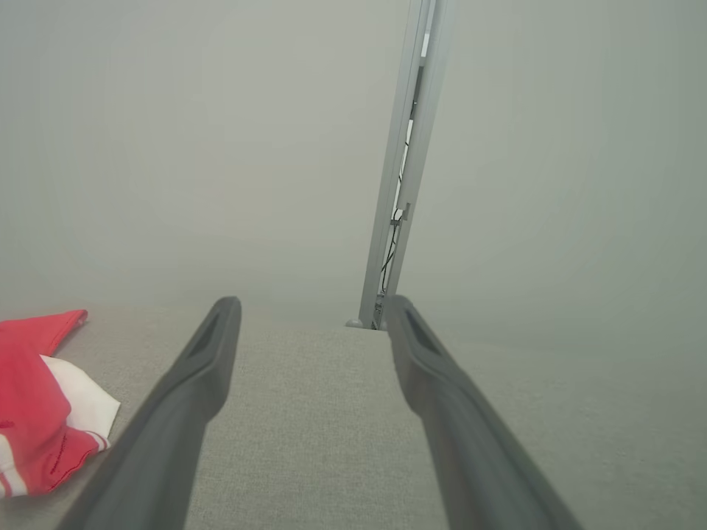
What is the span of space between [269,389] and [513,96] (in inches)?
24.85

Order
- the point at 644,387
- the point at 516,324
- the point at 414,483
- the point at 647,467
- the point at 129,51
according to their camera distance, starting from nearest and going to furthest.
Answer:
the point at 414,483 → the point at 647,467 → the point at 644,387 → the point at 129,51 → the point at 516,324

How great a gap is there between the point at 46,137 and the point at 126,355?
1.803ft

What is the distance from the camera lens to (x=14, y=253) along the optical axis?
2.275 feet

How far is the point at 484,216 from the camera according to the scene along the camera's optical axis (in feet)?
2.382

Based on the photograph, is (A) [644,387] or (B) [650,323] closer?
(A) [644,387]

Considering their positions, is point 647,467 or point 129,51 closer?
point 647,467

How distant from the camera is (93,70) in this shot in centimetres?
58.8

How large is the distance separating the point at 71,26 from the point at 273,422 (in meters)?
0.737

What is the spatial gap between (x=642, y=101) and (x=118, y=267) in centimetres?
104.7

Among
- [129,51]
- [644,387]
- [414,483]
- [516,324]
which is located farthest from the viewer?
[516,324]

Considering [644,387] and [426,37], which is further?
[426,37]

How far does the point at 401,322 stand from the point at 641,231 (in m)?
0.857

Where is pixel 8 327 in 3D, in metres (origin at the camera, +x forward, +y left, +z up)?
(0.352, 0.372, -0.069)

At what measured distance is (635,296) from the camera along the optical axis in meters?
0.795

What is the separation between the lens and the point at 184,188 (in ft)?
2.209

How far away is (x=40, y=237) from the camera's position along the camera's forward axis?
26.98 inches

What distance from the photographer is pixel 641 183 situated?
716mm

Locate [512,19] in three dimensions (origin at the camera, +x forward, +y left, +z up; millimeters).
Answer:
(614, -263, 409)

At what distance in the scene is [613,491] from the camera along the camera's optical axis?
0.291 meters

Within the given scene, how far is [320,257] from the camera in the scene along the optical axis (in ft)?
2.425

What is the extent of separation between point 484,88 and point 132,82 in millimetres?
620

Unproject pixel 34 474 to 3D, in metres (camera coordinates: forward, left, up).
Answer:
(0.197, 0.192, -0.127)
